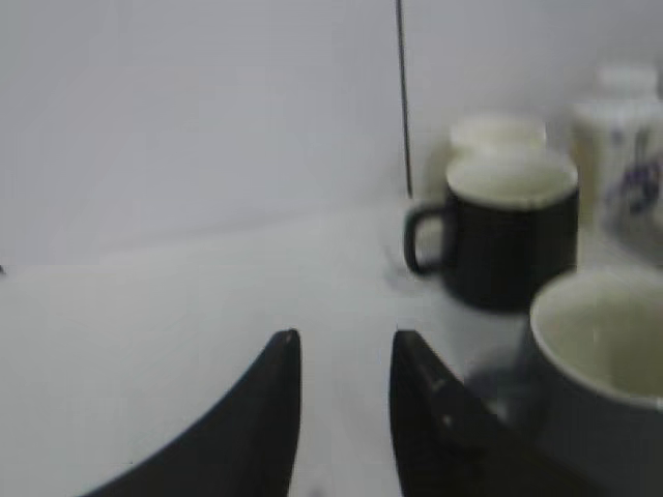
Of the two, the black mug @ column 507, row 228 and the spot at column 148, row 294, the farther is the spot at column 148, row 294.
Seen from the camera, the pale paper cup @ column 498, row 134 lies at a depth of four hundred sixteen millimetres.
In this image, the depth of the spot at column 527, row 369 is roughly two hundred fourteen millimetres.
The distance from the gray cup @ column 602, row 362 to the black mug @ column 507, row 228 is eighty-nine millimetres.
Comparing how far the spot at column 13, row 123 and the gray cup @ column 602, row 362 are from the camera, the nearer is the gray cup @ column 602, row 362.
